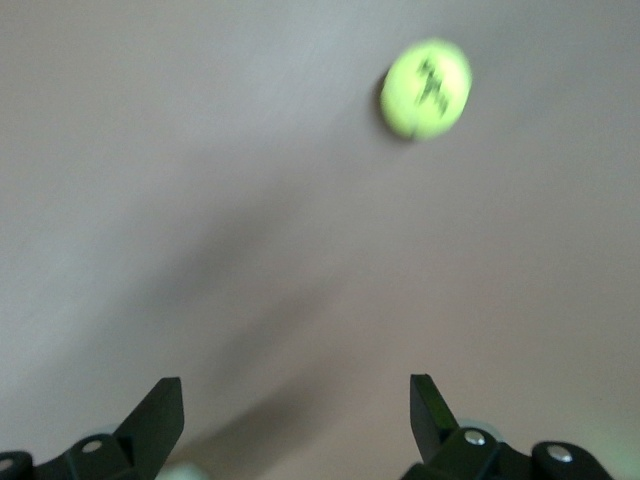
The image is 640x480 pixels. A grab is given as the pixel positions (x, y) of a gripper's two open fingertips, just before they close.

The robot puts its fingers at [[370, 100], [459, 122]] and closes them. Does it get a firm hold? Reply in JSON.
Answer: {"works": true}

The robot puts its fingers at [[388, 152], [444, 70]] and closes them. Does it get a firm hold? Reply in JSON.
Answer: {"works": false, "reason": "finger_hits_object"}

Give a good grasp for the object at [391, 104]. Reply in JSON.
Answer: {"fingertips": [[412, 34], [428, 147]]}

